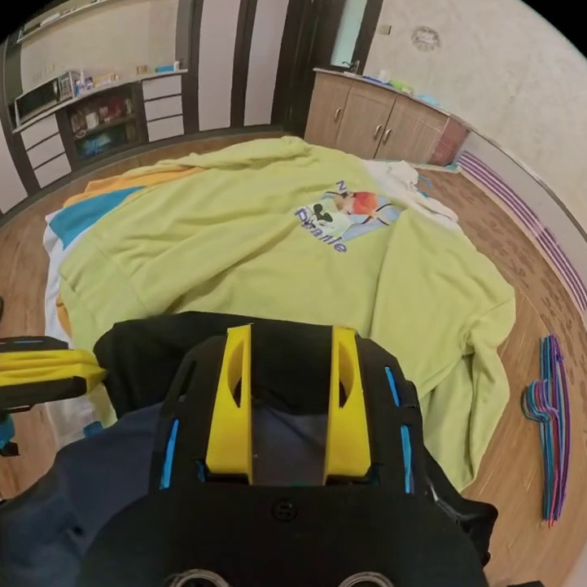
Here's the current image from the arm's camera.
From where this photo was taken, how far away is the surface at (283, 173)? 45.9 cm
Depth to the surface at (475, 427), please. 22.1 cm
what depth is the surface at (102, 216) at 32.5 cm
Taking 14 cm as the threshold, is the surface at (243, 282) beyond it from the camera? yep
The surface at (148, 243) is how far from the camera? 28.9 cm
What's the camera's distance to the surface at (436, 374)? 26.0 cm
